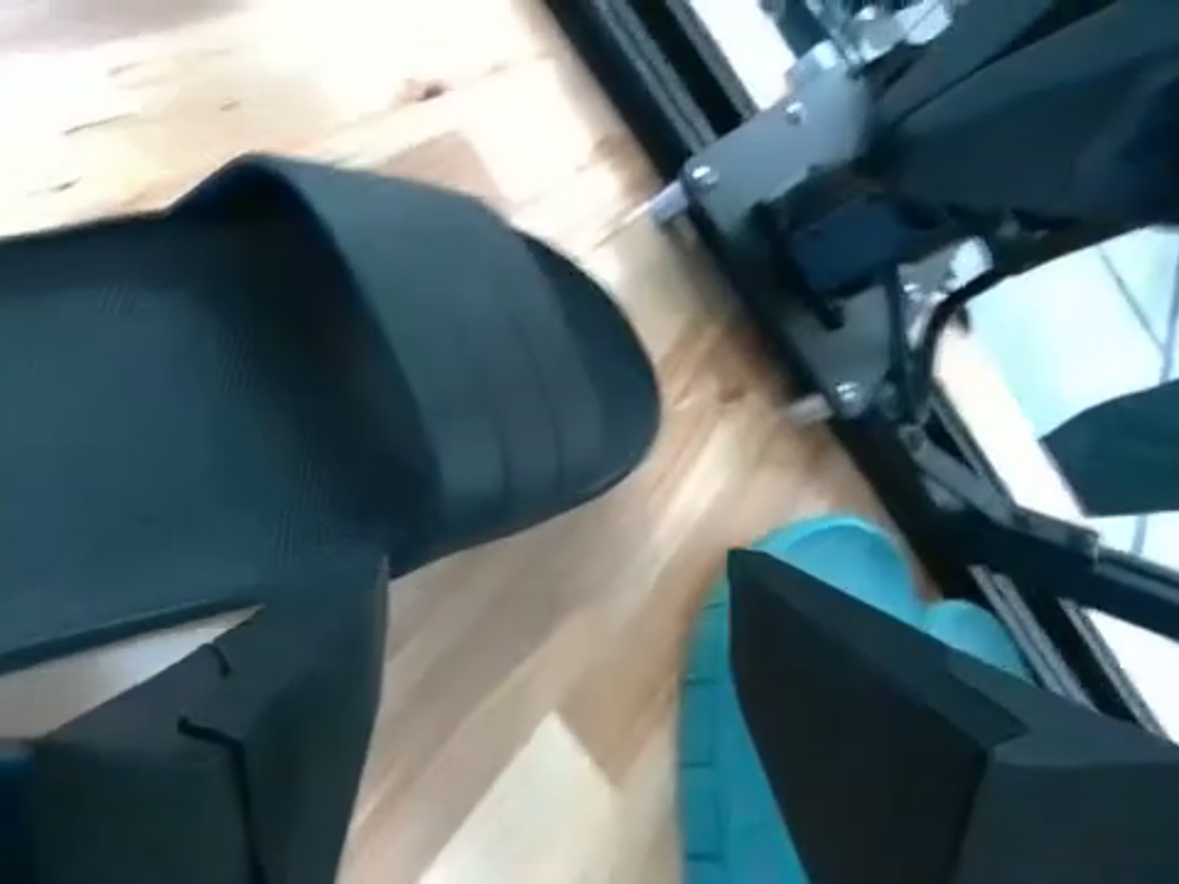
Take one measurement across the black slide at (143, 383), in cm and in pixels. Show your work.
Actual size ≈ 8.6 cm
Edge pixels: (110, 222), (193, 618)
Size in pixels = √((193 − 110)² + (618 − 222)²) = 405 px
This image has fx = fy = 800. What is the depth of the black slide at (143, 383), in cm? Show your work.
Depth = focal length × actual size ÷ size in pixels = 800 × 8.6 ÷ 405 = 17.0 cm
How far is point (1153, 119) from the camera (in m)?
0.167
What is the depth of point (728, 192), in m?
0.344
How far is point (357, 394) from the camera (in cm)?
18.9
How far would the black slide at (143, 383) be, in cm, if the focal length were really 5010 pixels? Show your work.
Depth = focal length × actual size ÷ size in pixels = 5010 × 8.6 ÷ 405 = 106.4 cm
